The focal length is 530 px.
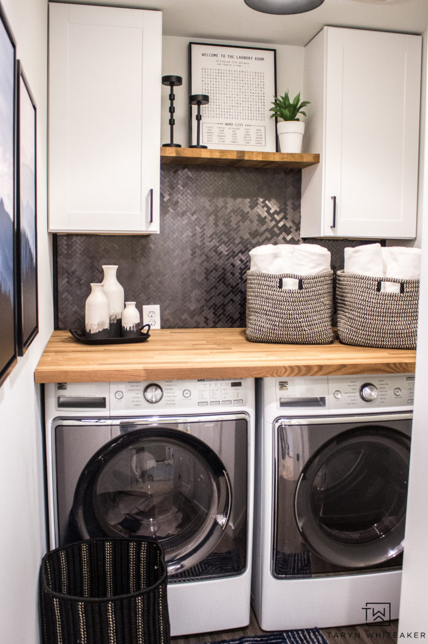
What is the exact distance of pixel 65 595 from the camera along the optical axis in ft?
4.95

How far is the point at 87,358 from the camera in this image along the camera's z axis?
6.24 feet

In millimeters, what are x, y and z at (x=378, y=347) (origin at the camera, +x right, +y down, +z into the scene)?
(684, 104, 2201)

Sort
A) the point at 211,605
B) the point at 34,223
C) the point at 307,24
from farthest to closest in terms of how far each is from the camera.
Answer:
the point at 307,24
the point at 211,605
the point at 34,223

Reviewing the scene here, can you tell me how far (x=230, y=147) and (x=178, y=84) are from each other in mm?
380

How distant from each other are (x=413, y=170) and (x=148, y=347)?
4.91ft

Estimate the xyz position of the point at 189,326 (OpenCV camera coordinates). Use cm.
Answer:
(-13, 2, 269)

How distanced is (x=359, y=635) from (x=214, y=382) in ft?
3.65

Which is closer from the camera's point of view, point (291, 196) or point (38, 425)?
point (38, 425)

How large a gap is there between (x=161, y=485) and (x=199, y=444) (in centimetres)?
20

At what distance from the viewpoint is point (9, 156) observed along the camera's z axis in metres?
1.06

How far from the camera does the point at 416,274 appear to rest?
216 cm

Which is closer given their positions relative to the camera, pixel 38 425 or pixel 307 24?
pixel 38 425

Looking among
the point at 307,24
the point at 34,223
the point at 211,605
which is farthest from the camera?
the point at 307,24

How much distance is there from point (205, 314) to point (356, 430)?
1.03 m

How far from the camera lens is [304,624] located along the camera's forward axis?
2.03 meters

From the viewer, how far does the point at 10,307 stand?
1.07 m

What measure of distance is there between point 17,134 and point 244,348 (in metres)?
1.26

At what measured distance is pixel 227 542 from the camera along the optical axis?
195 cm

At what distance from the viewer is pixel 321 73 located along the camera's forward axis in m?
2.42

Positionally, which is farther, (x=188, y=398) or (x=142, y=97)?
(x=142, y=97)

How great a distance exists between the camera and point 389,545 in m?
2.07

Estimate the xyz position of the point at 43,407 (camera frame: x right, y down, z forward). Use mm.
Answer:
(-619, 310, 1922)
